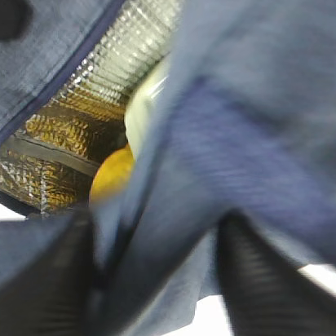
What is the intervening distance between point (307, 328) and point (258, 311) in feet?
0.043

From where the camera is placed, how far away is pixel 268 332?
72 mm

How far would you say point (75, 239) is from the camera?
0.095m

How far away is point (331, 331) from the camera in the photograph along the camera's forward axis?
0.210 ft

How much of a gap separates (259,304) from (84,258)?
0.040 metres

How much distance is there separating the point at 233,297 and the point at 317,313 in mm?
30

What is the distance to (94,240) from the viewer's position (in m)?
0.104

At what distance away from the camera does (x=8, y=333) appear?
0.061 m

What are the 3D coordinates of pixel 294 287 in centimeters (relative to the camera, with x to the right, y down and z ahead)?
(2.4, 2.3, 7.9)

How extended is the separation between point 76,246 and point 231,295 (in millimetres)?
38

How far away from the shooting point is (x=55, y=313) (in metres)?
0.070

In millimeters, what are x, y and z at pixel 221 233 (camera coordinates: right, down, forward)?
(14, 17, 106)

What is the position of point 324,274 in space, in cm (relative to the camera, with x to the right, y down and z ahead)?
(9.7, 6.6, 25.6)

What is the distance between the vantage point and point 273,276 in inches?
3.26

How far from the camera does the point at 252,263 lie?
88 millimetres

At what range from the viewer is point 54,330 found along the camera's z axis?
0.067m
